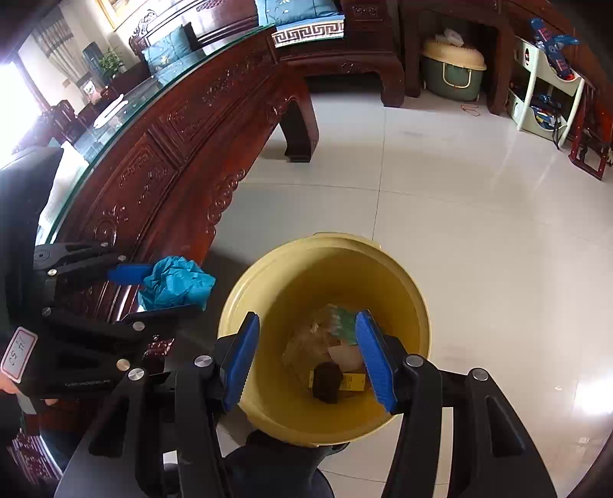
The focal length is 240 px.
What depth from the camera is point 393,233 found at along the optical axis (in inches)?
24.29

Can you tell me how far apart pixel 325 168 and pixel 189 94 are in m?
0.557

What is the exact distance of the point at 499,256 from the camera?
1.659 ft

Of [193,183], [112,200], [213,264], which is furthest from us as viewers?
[213,264]

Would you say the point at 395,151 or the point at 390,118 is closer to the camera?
the point at 395,151

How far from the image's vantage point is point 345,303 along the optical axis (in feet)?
1.745

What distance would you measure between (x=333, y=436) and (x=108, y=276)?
0.286 m

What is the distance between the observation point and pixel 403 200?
0.653 metres

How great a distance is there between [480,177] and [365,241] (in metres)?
0.669

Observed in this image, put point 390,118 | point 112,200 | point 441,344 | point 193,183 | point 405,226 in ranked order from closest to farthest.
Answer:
point 112,200, point 193,183, point 441,344, point 405,226, point 390,118

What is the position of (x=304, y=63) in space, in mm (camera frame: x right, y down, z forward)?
(-1, -853, 778)

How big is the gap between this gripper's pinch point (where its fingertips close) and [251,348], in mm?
40

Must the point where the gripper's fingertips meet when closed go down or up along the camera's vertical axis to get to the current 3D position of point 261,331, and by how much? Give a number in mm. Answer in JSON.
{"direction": "down", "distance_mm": 99}

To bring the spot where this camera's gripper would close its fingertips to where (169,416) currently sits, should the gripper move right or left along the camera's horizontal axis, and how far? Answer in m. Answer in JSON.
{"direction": "left", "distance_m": 0.043}

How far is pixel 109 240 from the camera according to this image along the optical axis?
0.232 m

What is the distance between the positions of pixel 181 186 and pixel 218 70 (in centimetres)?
24.9

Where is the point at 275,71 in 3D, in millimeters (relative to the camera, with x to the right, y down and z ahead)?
(-78, -495, 481)

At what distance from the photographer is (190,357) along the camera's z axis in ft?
1.949

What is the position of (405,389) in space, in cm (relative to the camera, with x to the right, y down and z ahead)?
(3.4, 4.5, 6.5)

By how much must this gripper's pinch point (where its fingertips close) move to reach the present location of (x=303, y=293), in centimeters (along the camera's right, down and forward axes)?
(-0.5, 3.6, 34.5)

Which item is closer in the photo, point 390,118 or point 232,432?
point 232,432

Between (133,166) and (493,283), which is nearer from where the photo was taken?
(133,166)

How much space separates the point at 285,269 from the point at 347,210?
1.248 feet

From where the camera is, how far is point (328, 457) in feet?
1.328

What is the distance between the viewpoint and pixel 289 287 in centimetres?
42.7

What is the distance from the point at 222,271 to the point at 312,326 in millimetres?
345

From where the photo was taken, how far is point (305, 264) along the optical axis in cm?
38.5
